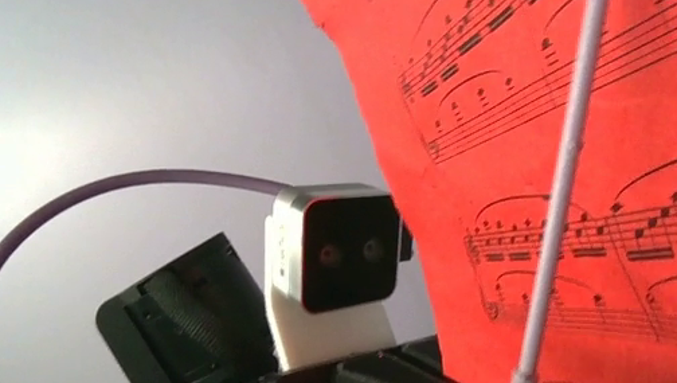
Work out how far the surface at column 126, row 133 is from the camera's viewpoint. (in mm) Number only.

601

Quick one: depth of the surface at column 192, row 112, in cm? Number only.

60.0

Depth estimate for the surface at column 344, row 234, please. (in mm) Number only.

203

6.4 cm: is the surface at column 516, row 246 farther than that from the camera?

Yep

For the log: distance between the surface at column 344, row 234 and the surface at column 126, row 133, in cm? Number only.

45.5

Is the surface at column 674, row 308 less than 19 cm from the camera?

Yep

